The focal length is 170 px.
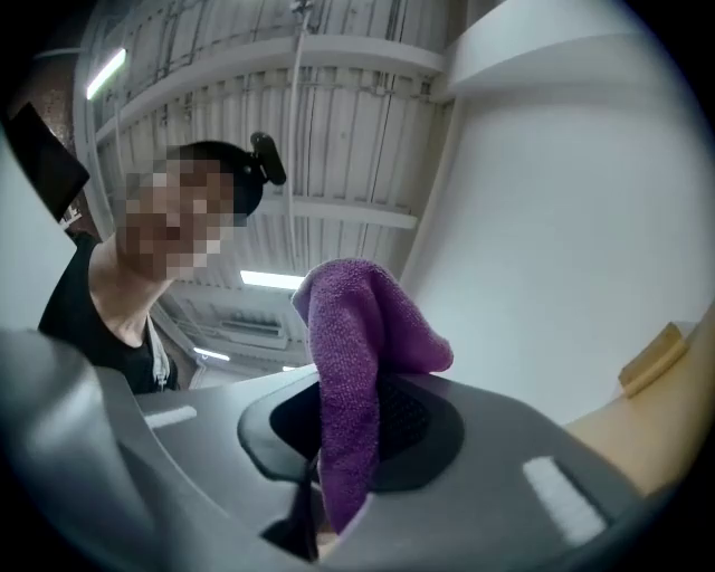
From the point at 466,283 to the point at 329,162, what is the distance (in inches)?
66.19

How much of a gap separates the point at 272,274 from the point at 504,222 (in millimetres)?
2056

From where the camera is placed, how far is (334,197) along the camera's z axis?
177.2 cm

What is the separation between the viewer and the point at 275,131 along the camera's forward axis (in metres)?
1.297

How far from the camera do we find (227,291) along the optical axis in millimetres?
2663

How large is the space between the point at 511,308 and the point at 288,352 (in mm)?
4049

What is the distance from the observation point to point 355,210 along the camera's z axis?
160.1cm

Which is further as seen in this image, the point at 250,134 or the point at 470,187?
the point at 250,134

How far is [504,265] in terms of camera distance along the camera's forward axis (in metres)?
0.772

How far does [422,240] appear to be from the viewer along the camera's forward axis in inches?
66.50

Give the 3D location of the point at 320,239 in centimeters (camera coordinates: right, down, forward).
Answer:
(-43.1, -50.3, 210.6)

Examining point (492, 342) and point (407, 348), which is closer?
point (407, 348)

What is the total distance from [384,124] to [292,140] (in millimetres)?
904

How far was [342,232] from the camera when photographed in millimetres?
2052

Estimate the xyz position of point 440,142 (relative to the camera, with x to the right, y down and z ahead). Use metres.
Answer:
(0.764, -1.207, 1.163)

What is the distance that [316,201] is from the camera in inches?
63.68

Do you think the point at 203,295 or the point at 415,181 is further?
the point at 203,295

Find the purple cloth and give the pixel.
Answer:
[359,359]
